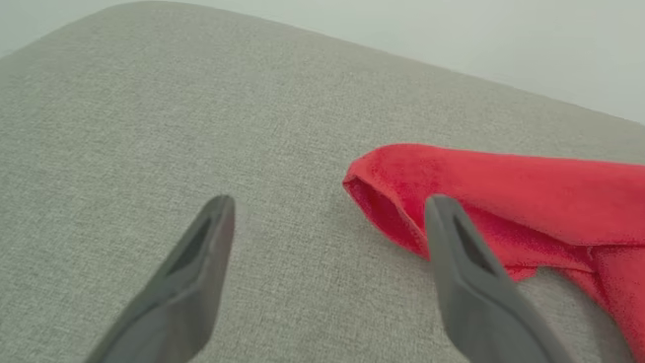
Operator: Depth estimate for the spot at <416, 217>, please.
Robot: Roughly 21.3cm.
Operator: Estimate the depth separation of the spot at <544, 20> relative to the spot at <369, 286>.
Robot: 35.6cm farther.
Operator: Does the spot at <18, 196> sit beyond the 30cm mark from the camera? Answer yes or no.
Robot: No.
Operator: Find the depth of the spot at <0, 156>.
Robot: Depth: 25.0cm.
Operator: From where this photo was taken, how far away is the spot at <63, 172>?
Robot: Close to 24.7cm.
